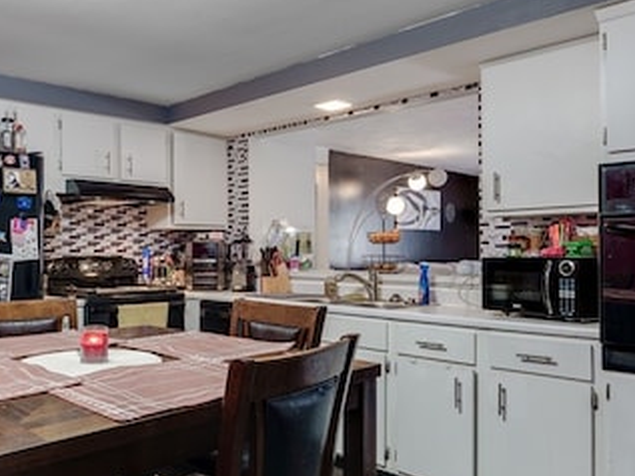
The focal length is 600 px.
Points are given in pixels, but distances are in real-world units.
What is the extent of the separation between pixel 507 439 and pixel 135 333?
1.65 m

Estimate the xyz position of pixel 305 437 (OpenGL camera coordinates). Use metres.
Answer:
(-0.03, -0.41, -1.24)

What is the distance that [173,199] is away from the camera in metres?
4.23

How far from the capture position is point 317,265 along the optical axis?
485 cm

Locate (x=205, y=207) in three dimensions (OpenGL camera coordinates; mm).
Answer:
(-875, 236, -4529)

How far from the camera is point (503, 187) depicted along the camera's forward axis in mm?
3046

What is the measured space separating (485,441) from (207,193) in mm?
2678

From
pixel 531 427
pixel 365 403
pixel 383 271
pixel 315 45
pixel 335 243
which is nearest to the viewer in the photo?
pixel 365 403

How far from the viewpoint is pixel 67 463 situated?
102cm

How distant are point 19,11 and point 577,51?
2.47m

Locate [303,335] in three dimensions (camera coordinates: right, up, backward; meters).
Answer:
(-0.06, -0.35, -2.14)

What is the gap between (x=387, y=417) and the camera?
309cm

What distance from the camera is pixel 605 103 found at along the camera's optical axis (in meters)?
2.57

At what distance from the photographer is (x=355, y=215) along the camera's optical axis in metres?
5.43

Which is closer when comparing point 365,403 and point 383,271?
point 365,403

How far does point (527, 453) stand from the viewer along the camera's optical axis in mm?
2689

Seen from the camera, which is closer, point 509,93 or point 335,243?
point 509,93

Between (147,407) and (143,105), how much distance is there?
11.3 feet

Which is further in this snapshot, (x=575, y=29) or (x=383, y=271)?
(x=383, y=271)

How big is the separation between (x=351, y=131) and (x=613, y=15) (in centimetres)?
228

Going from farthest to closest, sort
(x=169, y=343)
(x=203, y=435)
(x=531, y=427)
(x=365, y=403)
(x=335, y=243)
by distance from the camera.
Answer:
(x=335, y=243) > (x=531, y=427) > (x=169, y=343) > (x=365, y=403) > (x=203, y=435)

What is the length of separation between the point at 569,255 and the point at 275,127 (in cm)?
238

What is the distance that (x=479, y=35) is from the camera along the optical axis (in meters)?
2.83
